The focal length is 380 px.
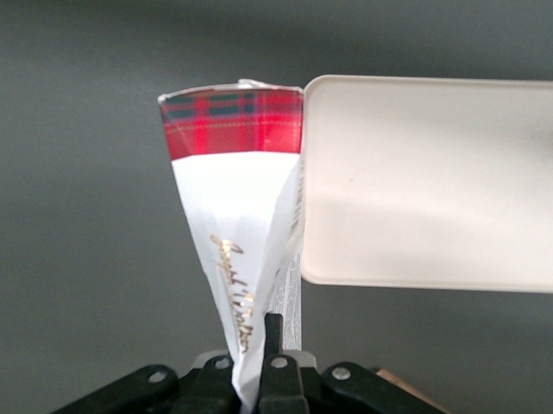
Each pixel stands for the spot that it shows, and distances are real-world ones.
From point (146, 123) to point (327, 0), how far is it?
277 mm

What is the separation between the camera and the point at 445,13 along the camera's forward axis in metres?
0.463

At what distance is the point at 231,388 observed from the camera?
0.345 ft

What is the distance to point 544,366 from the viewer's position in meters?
0.497

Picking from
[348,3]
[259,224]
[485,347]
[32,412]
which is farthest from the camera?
[32,412]

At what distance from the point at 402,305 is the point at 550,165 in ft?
0.857

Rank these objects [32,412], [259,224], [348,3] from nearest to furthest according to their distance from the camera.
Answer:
[259,224] < [348,3] < [32,412]

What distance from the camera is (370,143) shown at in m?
0.481

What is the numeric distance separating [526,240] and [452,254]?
0.097 m

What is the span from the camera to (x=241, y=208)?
115 millimetres

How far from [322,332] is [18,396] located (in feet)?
1.432

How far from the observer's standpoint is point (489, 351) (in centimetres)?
49.8

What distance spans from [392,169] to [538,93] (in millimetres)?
204

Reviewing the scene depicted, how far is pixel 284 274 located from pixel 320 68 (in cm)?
39.6

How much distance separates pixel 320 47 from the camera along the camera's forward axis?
1.553 feet

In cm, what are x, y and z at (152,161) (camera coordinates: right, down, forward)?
(-16.2, -5.9, 49.6)

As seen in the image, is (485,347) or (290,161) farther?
(485,347)

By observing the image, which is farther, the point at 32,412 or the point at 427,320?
the point at 32,412

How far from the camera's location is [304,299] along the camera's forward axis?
50.4 centimetres

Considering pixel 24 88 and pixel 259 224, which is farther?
pixel 24 88

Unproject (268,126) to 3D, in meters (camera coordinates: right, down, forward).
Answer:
(-0.003, -0.025, 0.118)

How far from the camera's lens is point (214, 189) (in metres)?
0.116

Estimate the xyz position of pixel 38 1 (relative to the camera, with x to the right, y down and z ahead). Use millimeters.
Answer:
(-300, -260, 484)
